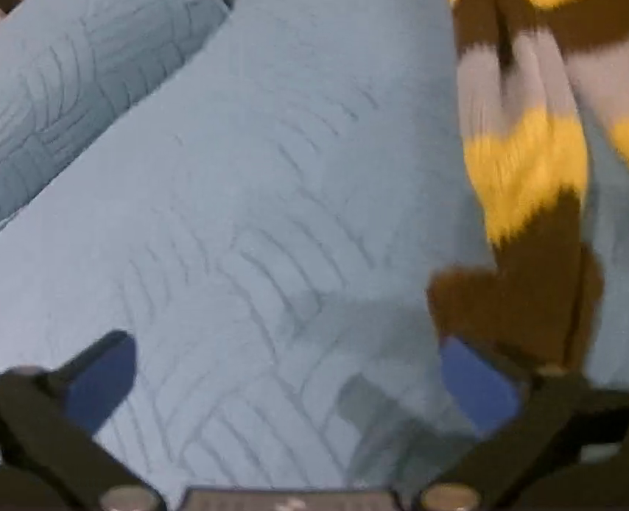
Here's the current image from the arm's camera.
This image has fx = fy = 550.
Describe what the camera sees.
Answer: A pale blue quilted bedspread fills most of the view, with a matching padded piece at the upper left. A knitted item with brown, yellow and light grey bands lies on the right. Two dark gripper fingers with blue pads reach in from the bottom.
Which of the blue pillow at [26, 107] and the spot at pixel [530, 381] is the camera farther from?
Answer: The blue pillow at [26, 107]
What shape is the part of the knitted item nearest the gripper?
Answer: It is long and narrow, like a sleeve or a sock.
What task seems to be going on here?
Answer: Probably picking up or handling knitted clothing
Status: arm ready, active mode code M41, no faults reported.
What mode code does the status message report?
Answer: The active mode code is M41.
